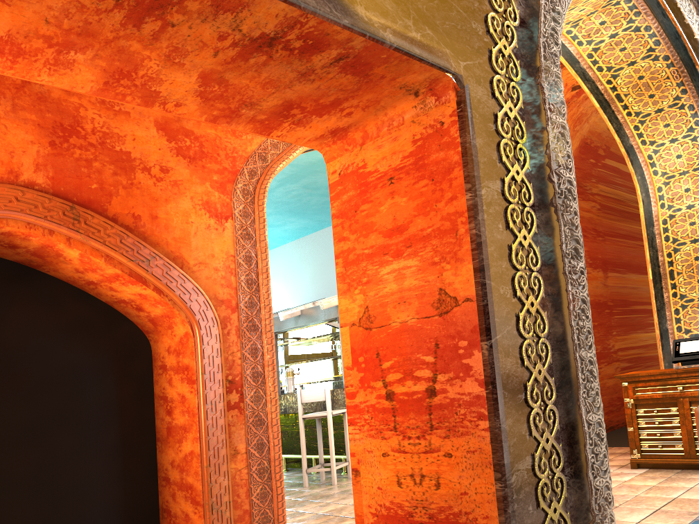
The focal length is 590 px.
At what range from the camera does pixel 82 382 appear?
5.48m

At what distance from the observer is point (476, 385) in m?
2.66

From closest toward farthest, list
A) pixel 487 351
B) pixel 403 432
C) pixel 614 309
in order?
pixel 487 351, pixel 403 432, pixel 614 309

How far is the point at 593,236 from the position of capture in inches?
378

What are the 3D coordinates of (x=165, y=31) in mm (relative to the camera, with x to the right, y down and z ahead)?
(-674, -854, 2508)

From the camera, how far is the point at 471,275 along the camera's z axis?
8.97 ft

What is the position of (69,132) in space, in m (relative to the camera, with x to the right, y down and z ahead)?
(-2.00, -0.93, 5.05)

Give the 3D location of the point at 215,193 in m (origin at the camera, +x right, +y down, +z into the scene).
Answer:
(-1.13, -0.59, 5.62)

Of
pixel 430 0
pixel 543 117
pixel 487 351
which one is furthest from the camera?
pixel 543 117

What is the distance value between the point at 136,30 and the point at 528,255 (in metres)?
1.90

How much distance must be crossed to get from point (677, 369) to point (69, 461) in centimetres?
556

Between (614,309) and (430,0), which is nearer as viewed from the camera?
(430,0)

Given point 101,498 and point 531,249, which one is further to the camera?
point 101,498

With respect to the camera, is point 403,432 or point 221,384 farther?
point 221,384

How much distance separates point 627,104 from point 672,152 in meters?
0.75

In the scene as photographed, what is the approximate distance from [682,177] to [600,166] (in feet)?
13.5

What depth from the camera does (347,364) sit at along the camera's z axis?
11.3 ft

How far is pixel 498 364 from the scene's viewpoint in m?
2.62

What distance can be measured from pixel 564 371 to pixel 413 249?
1032 mm

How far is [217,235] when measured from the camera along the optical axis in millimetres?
5555

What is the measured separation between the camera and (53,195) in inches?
192

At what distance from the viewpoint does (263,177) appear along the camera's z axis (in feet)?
19.3

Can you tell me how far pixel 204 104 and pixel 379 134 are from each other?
853 millimetres
